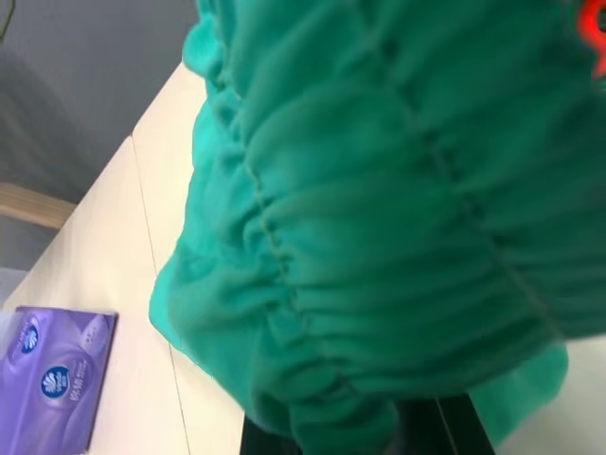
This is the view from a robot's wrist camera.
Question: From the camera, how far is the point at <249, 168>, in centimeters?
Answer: About 6.2 cm

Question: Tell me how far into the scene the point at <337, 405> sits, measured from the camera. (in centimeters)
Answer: About 6.4 cm

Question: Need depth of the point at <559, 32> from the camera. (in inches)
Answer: About 1.8 in

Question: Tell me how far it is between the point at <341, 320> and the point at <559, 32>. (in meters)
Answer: About 0.049 m

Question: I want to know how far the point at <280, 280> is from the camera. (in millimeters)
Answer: About 64 mm

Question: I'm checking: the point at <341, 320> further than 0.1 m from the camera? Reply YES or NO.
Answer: NO

